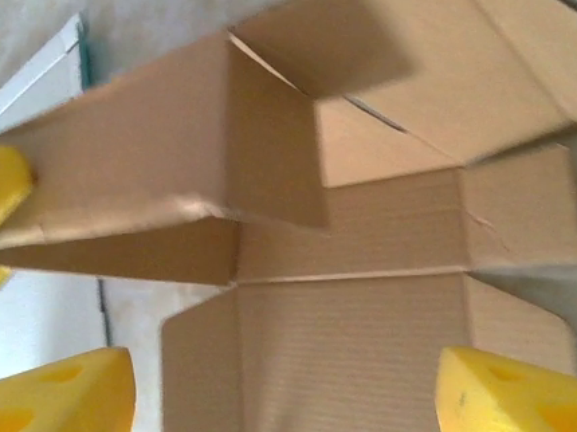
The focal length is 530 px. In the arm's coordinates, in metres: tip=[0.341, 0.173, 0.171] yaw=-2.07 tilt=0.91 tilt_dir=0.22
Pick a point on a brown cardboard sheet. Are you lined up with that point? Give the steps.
Brown cardboard sheet: pixel (502, 212)
Going straight down, the gripper lands at: (540, 316)
Gap right in the picture ≈ -0.011 m
Gap up in the picture ≈ 0.044 m
Picture right, in the arm's axes = (cos(yaw), sin(yaw)) = (cos(-2.07), sin(-2.07)) = (-0.479, -0.878)
Picture up, in the arm's axes = (-sin(yaw), cos(yaw)) = (0.878, -0.479)
Move = gap right × picture right + gap up × picture up = -0.011 × (-0.479, -0.878) + 0.044 × (0.878, -0.479) = (0.044, -0.011) m
New position = tip + move = (0.341, 0.173) + (0.044, -0.011) = (0.385, 0.162) m
Distance to move = √(0.044² + (-0.011)²) = 0.045 m
Lined up (within 0.02 m)? 0.045 ≥ 0.02, so no
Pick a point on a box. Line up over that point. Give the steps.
Box: pixel (439, 62)
Going straight down, the gripper lands at: (540, 316)
Gap right in the picture ≈ 0.006 m (measured in the arm's xy plane; from this camera angle, the point appears left of the landing spot)
Gap up in the picture ≈ 0.077 m
Picture right, in the arm's axes = (cos(yaw), sin(yaw)) = (cos(-2.07), sin(-2.07)) = (-0.479, -0.878)
Picture up, in the arm's axes = (-sin(yaw), cos(yaw)) = (0.878, -0.479)
Move = gap right × picture right + gap up × picture up = 0.006 × (-0.479, -0.878) + 0.077 × (0.878, -0.479) = (0.065, -0.042) m
New position = tip + move = (0.341, 0.173) + (0.065, -0.042) = (0.406, 0.131) m
Distance to move = √(0.065² + (-0.042)²) = 0.077 m
Lined up before moving (within 0.02 m)? 0.077 ≥ 0.02, so no
